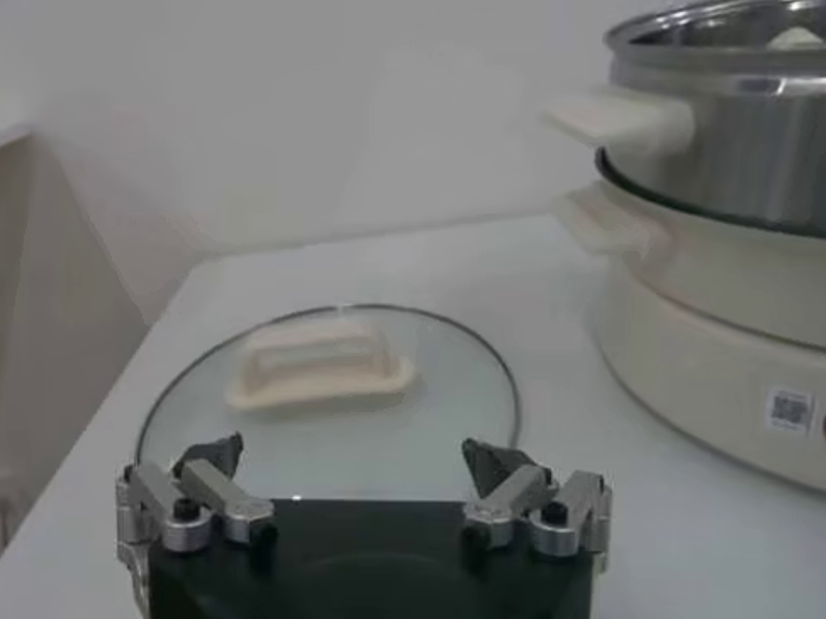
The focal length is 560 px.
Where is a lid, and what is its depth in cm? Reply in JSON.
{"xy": [355, 389], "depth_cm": 38.0}
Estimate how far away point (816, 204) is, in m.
0.220
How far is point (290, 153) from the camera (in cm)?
65.6
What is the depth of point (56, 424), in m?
0.907
